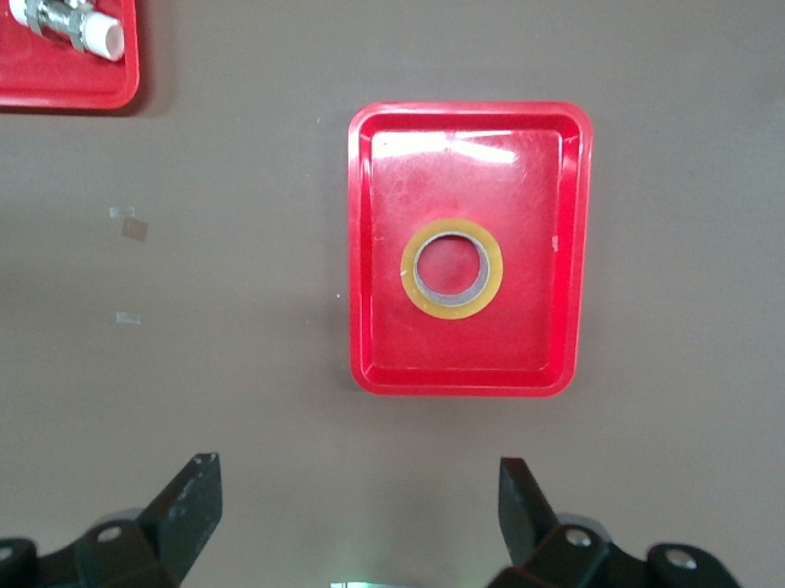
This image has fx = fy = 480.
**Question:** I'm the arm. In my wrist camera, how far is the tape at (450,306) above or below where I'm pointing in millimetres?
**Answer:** Go 4 mm up.

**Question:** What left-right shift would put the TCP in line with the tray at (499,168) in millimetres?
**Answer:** Best guess: 133 mm right.

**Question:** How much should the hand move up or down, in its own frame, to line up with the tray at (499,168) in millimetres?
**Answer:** Looks like 160 mm up.

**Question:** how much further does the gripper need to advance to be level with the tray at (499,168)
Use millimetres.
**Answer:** Approximately 396 mm.

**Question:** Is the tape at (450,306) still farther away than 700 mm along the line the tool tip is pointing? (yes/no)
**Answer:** no

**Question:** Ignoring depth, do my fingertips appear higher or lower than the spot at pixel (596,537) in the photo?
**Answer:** The fingertips are higher in the photo.

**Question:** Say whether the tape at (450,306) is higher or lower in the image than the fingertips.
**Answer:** The tape at (450,306) is higher in the image.

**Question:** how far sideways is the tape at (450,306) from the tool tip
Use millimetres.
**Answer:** Probably 76 mm right.

